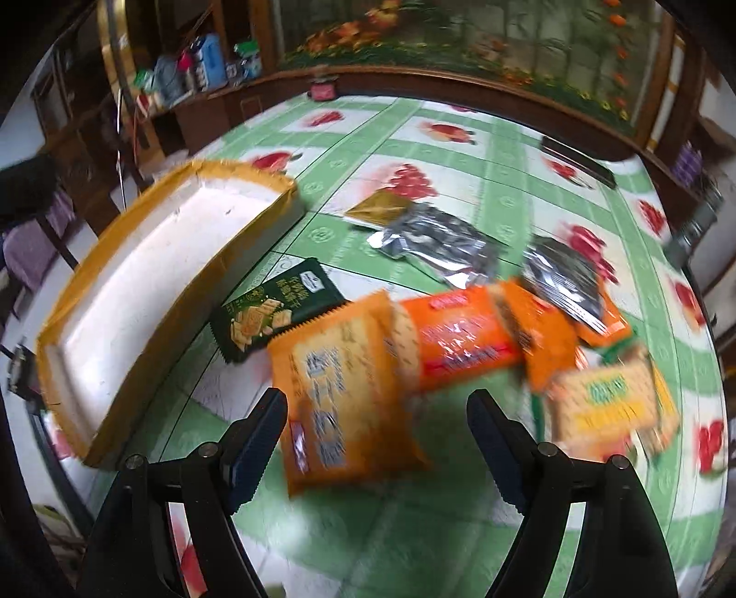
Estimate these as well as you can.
Check the photo: how much farther is the spot at x=194, y=410 than the spot at x=389, y=386, in centimeters?
2.2cm
Check the photo: how much farther is the spot at x=290, y=199 than the spot at x=447, y=528, in centimeters?
9.6cm
Check the photo: how much farther is the spot at x=403, y=260 than the spot at x=318, y=364, in centimeters?
7.3cm
Guess how far the spot at x=400, y=253 is from the lens. [centimeters]
20.1cm
Using depth, how far is the spot at x=318, y=364 from the spot at x=290, y=199, in centimeters?
14.7cm
Distance between the spot at x=389, y=386 and the spot at x=194, y=410 please
[centimeters]
13.1cm
Now find how far the spot at x=400, y=253 is from the spot at x=403, y=260. [centimeters]
1.5cm
